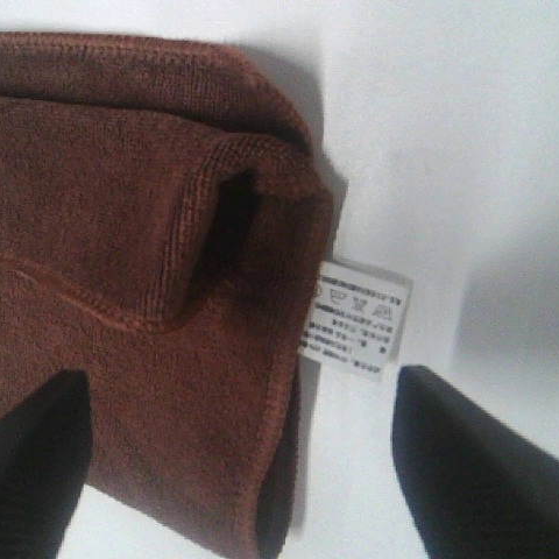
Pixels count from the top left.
Operator: What's the depth to the towel at pixel x=128, y=168? Spell it out.
Robot: Fifteen centimetres
Operator: 1 centimetre of clearance, enough for the tag at pixel x=356, y=313? Reply YES or NO.
Robot: NO
